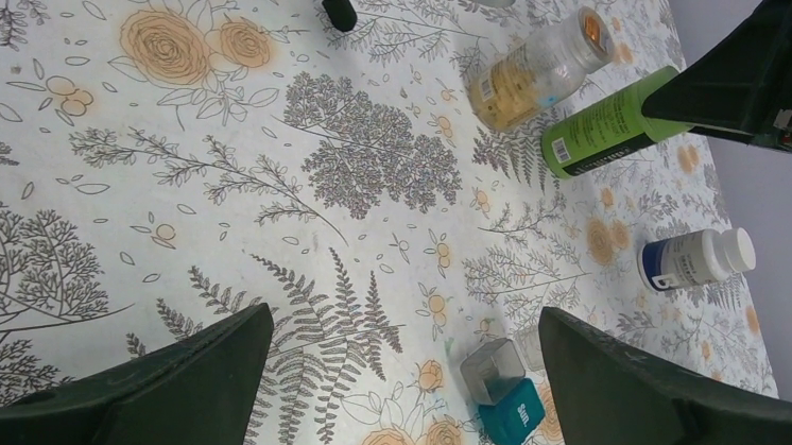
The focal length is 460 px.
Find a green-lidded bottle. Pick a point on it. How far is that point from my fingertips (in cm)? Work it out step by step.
Where the fingertips would meet: pixel (403, 317), depth ≈ 14.9 cm
Green-lidded bottle: pixel (605, 132), depth ≈ 34.5 cm
Forward = object depth − fingertip depth = 34.5 − 14.9 = 19.6 cm
Right of the fingertips ≈ 15.1 cm
Down from the fingertips ≈ -11.6 cm
Total distance = √(forward² + right² + down²) = √(19.6² + 15.1² + (-11.6)²) = 27.3 cm
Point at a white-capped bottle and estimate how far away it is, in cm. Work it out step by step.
Position in the image: (700, 257)
Opposite edges: (691, 233), (701, 284)
Apparent size = √((701 − 691)² + (284 − 233)²) = 52 px
Actual size ≈ 4.8 cm
Distance = focal length × actual size ÷ apparent size = 460 × 4.8 ÷ 52 = 42.5 cm
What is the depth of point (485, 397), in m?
0.28
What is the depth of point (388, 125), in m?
0.29
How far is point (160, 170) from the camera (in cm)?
20.5
